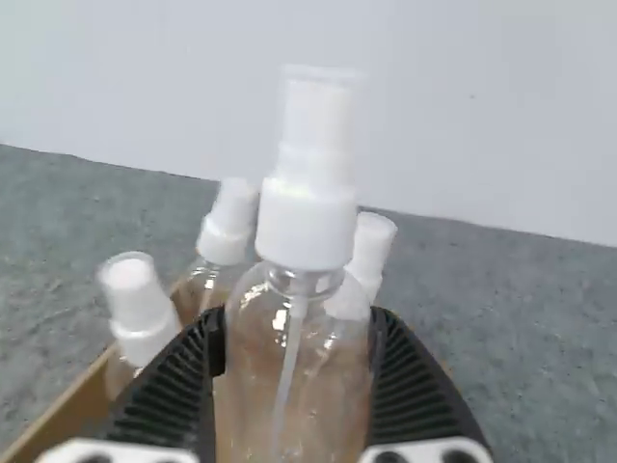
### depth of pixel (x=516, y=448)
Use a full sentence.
The camera sees pixel (x=516, y=448) at a depth of 256 mm.

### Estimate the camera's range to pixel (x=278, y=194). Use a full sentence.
The camera sees pixel (x=278, y=194) at a depth of 101 mm.

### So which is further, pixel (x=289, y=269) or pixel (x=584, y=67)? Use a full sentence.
Comparing pixel (x=584, y=67) and pixel (x=289, y=269), the more distant object is pixel (x=584, y=67).

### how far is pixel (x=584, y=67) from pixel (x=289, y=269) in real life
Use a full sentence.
In the real scene, pixel (x=289, y=269) and pixel (x=584, y=67) are separated by 351 mm, point to point.

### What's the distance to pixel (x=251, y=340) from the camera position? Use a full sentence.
In camera coordinates, pixel (x=251, y=340) has a depth of 114 mm.

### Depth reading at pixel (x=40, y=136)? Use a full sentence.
Along the camera's viewing axis, pixel (x=40, y=136) is 476 mm out.

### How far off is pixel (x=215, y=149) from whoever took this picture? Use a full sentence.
As far as I can tell, pixel (x=215, y=149) is 438 mm from the camera.

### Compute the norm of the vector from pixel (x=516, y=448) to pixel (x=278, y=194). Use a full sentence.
The estimated distance from pixel (x=278, y=194) to pixel (x=516, y=448) is 242 mm.

